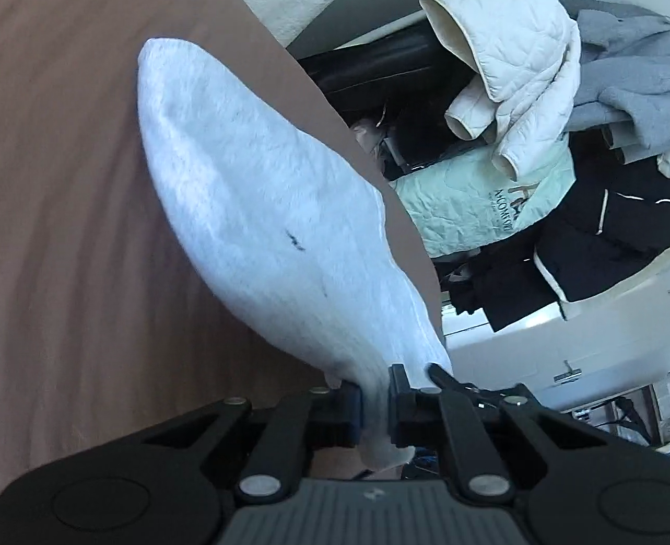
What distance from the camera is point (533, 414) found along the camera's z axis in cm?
8.2

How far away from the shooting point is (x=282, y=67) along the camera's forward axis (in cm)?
38.2

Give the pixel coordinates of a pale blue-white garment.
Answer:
(261,204)

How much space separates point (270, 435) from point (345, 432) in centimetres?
2.6

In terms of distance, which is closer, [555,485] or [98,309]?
[555,485]

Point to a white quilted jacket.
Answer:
(513, 62)

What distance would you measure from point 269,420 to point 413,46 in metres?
0.79

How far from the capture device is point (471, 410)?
0.09m

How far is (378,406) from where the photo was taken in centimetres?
13.6

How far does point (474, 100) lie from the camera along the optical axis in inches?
27.72

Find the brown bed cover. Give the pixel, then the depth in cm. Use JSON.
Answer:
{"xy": [42, 220], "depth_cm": 13.9}

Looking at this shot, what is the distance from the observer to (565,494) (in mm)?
48

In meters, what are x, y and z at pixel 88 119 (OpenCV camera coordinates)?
(-0.137, -0.084, 0.170)

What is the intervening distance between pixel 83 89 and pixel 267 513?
0.23 m

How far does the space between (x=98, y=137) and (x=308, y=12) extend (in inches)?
20.00

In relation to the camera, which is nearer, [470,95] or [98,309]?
[98,309]

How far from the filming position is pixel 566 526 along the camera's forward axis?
1.63 inches

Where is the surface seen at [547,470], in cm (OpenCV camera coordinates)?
(3.8, 3.6, 5.6)

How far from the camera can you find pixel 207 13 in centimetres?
28.9

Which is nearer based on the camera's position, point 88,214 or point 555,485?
point 555,485
